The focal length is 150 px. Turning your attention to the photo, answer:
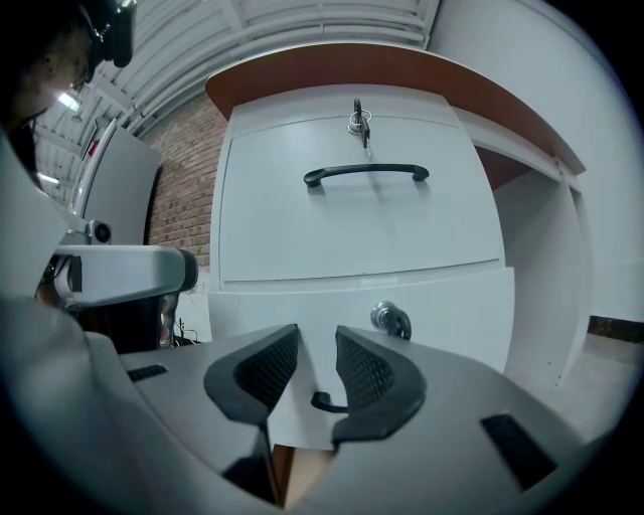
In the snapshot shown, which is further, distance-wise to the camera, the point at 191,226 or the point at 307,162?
the point at 191,226

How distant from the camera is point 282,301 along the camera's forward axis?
13.0 cm

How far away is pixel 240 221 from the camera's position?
13.8 centimetres

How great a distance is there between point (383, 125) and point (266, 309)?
228mm

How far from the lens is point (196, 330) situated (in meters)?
0.660

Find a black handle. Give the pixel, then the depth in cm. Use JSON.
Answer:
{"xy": [365, 168], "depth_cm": 11.1}

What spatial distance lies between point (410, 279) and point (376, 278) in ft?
0.099

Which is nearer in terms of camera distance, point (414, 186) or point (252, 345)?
point (252, 345)

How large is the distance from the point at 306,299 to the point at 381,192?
0.116 m

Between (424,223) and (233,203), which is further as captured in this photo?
(233,203)

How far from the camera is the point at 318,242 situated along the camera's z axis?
0.420ft

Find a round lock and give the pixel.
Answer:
[389,320]

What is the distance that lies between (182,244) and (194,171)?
52.4 cm

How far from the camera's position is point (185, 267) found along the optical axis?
0.228 ft

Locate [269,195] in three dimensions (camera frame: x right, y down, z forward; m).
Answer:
(-0.048, -0.055, 0.137)

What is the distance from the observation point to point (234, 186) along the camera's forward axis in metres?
0.142

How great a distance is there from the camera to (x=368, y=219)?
125 millimetres

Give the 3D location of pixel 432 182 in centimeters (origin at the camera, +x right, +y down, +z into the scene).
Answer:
(11.0, -6.9, 12.1)

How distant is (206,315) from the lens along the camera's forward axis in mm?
671
